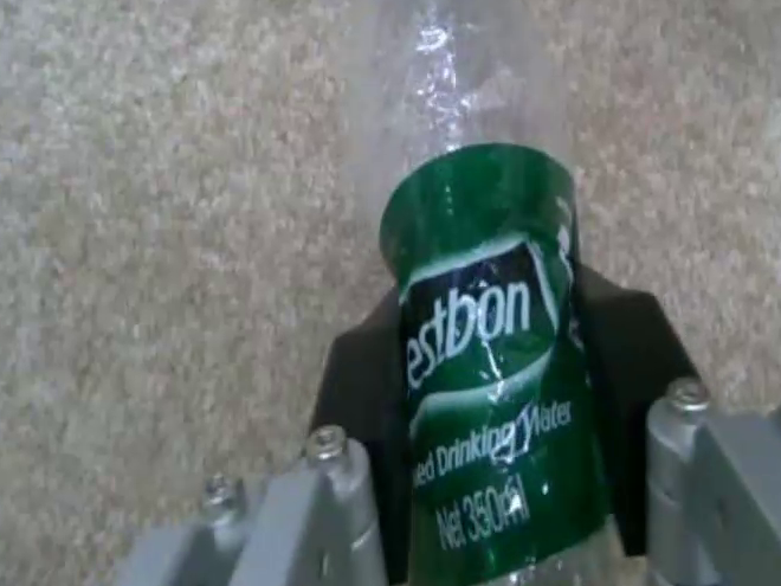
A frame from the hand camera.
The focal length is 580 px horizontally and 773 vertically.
(1) the green label at (477, 227) how wide
Solution: 3.1 cm
